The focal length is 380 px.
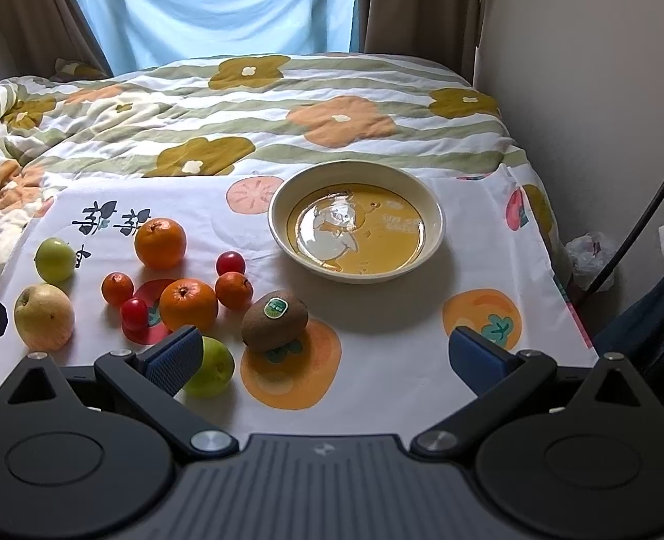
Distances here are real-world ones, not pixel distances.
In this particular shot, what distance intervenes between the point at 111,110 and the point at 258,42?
0.791 metres

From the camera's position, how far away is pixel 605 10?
0.593m

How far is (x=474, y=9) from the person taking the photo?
3.926 feet

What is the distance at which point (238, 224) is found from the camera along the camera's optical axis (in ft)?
1.525

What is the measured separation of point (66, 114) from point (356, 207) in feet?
3.840

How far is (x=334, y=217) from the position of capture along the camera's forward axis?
1.527 feet

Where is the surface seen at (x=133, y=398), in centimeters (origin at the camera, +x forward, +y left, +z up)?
(7.0, 4.1, -2.8)

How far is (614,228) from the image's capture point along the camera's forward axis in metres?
0.762

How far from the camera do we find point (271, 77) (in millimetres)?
1162

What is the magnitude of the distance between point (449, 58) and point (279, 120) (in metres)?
0.939

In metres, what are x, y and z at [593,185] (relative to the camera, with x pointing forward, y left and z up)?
(0.828, -0.691, 0.206)

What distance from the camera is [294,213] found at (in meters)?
0.464

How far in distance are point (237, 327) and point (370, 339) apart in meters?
0.130

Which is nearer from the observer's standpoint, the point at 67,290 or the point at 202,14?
the point at 67,290

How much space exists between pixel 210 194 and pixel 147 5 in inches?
58.06

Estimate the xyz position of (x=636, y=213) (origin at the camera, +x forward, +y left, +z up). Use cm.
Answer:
(67.0, -70.0, 11.1)

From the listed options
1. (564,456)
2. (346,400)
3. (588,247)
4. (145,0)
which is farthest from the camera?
(145,0)

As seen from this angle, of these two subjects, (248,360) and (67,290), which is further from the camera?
(67,290)

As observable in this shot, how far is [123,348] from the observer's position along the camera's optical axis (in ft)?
1.138

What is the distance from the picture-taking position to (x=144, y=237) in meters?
0.385

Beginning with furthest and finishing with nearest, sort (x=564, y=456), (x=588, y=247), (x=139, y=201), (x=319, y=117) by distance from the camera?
(x=319, y=117)
(x=588, y=247)
(x=139, y=201)
(x=564, y=456)

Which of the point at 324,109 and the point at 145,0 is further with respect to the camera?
the point at 145,0

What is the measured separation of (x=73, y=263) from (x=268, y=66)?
3.531 feet
